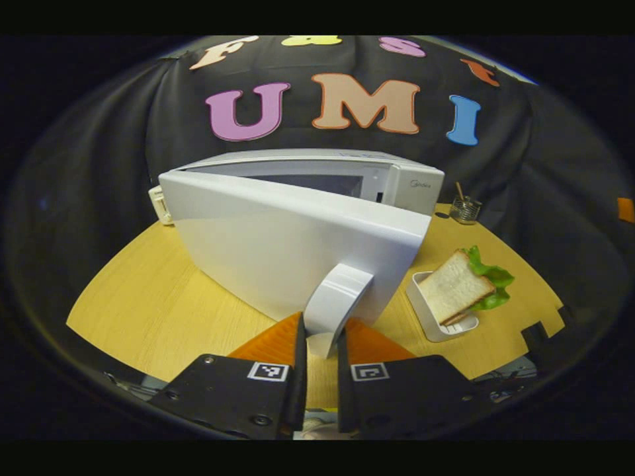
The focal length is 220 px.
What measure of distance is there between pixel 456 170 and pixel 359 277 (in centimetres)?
78.2

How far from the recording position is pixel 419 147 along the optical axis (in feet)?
1.965

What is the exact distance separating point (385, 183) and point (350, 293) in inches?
9.24

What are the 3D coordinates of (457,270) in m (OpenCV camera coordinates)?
(0.195, 0.050, 0.244)

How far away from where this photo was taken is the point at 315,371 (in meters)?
0.205

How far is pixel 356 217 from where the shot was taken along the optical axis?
10.1 centimetres

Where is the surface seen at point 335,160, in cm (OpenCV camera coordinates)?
(2.4, -11.7, 26.5)

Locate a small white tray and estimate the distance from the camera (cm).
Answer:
[427,324], 24.1 cm

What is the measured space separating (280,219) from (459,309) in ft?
0.847

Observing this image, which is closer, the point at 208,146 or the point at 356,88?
the point at 356,88

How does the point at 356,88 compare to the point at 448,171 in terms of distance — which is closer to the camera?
the point at 356,88

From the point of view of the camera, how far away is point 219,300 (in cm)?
30.5

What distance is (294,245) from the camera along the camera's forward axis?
13.2 centimetres

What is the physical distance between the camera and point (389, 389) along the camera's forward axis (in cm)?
5.4

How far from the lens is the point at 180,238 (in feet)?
1.615

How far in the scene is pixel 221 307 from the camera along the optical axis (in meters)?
0.292

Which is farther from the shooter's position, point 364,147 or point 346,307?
point 364,147

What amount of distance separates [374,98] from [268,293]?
0.675m
